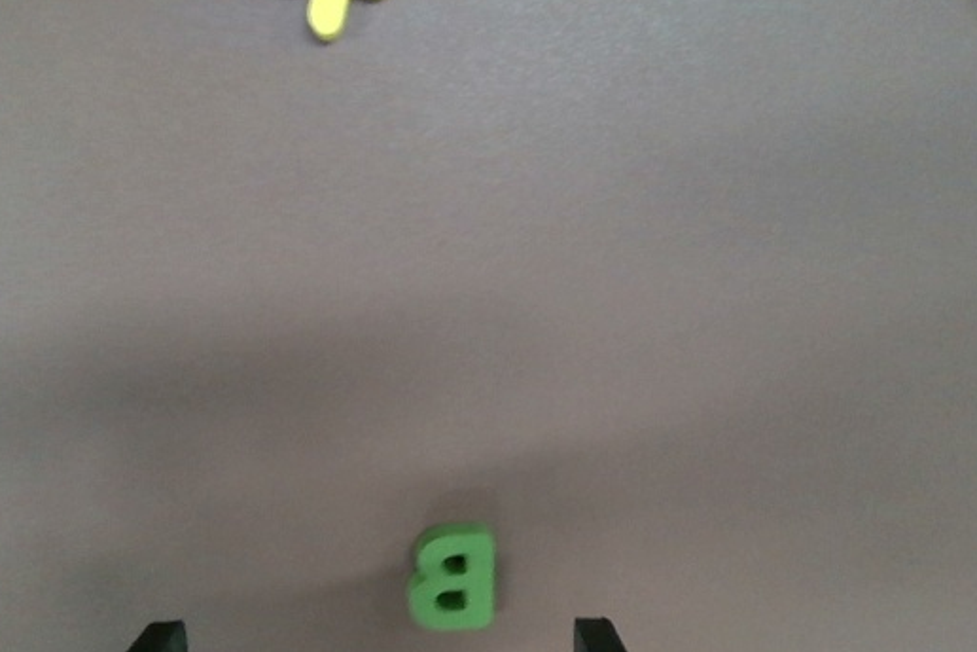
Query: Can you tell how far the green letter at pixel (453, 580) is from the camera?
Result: 21.5 cm
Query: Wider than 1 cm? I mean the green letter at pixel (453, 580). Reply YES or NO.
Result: YES
